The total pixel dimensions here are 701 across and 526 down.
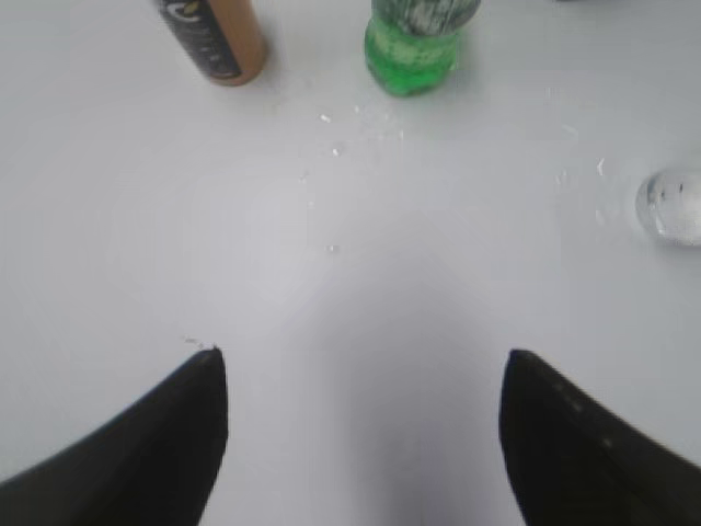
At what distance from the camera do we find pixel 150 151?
0.39m

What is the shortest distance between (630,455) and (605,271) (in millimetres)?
326

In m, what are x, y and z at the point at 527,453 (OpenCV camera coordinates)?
(0.033, 0.040, 0.104)

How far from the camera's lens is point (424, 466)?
0.36 m

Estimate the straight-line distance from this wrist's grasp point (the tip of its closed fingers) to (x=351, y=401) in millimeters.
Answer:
260

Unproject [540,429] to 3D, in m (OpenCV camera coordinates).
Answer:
(0.034, 0.033, 0.098)

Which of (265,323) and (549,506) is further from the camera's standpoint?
(265,323)

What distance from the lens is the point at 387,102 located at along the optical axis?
1.278ft

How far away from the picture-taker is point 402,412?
368 mm

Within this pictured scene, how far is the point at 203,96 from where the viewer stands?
39.2cm

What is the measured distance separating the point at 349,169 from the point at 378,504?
230 millimetres

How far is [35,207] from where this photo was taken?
0.39m

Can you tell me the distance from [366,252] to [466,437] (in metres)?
0.14

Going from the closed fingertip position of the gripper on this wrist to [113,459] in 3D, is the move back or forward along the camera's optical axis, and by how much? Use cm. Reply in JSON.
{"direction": "back", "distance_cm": 4.5}

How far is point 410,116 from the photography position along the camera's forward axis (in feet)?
1.27

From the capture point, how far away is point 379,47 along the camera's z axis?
0.33 m

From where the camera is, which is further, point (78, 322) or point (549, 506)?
point (78, 322)

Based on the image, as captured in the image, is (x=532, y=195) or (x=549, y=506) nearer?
(x=549, y=506)

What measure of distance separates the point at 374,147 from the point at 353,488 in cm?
23.6

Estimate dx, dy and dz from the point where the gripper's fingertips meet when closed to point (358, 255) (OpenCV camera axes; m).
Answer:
(0.001, -0.027, 0.259)

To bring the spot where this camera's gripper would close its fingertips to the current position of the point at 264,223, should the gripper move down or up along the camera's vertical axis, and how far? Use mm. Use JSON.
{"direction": "up", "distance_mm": 50}

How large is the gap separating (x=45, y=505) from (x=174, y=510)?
0.03m

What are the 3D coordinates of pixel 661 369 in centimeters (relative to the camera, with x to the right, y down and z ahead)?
(20.8, 8.3, 36.8)

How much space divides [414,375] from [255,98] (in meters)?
0.23

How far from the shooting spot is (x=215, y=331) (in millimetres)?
375
